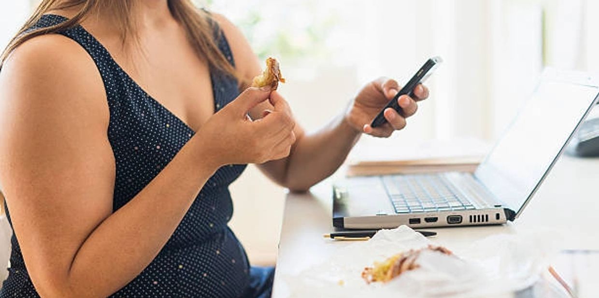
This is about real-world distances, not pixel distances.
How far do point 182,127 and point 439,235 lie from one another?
404 millimetres

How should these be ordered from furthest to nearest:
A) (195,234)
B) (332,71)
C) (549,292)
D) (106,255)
(332,71)
(195,234)
(106,255)
(549,292)

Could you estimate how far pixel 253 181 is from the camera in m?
2.20

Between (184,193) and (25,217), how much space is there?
20cm

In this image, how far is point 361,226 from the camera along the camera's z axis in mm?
1059

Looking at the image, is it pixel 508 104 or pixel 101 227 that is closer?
pixel 101 227

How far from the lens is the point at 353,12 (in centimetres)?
287

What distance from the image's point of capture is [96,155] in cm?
100

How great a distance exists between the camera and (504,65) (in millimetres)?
2555

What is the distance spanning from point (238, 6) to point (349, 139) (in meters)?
1.60

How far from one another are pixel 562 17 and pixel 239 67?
106 centimetres

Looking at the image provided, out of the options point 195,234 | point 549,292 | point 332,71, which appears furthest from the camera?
point 332,71

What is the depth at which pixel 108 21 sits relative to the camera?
116 centimetres

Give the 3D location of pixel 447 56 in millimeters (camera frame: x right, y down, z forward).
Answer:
(496, -311, 2604)

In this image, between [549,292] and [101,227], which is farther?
[101,227]

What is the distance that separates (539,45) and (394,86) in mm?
1186

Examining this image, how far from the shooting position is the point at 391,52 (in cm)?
270

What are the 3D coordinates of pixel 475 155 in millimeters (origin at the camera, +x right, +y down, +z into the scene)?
(330, 13, 1454)

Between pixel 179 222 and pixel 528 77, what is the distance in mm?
1648

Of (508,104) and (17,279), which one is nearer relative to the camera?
(17,279)

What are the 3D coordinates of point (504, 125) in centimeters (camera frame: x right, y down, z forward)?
(67, -8, 255)

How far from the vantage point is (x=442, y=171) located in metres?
1.41

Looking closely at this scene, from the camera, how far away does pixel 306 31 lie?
2.90 meters
